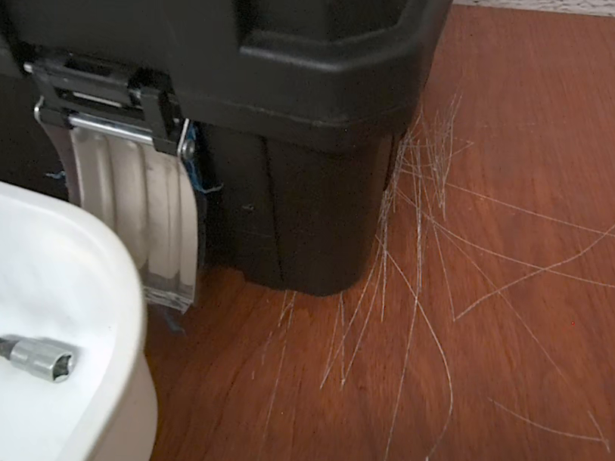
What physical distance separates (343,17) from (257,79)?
0.082 feet

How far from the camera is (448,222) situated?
0.759ft

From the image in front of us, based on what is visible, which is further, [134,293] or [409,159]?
[409,159]

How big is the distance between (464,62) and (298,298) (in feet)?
0.64

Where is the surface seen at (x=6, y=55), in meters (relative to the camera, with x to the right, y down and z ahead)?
(-0.078, -0.043, 0.151)

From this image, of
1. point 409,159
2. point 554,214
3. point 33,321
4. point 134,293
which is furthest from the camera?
point 409,159

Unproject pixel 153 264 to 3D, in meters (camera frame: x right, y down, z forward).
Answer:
(-0.051, 0.011, 0.184)

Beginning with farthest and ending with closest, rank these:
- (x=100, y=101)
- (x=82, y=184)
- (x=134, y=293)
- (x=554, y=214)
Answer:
(x=554, y=214), (x=82, y=184), (x=100, y=101), (x=134, y=293)

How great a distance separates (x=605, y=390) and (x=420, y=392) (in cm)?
7.1

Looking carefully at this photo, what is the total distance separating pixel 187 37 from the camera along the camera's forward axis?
0.13m

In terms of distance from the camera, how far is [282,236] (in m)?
0.18

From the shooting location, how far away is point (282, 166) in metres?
0.15

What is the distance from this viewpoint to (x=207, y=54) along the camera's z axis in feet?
0.42

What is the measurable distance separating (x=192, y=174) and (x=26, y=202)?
52 millimetres

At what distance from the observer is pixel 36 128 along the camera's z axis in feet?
0.57

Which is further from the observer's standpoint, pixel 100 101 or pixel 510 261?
pixel 510 261

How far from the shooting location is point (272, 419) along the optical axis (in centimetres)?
17.8

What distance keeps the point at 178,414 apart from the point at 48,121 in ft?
0.31

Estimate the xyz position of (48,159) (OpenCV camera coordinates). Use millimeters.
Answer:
(-84, -22, 184)

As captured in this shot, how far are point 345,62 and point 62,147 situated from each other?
97 millimetres

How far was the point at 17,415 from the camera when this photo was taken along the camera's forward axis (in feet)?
0.60

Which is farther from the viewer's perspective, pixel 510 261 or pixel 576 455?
pixel 510 261

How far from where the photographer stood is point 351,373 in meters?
0.19
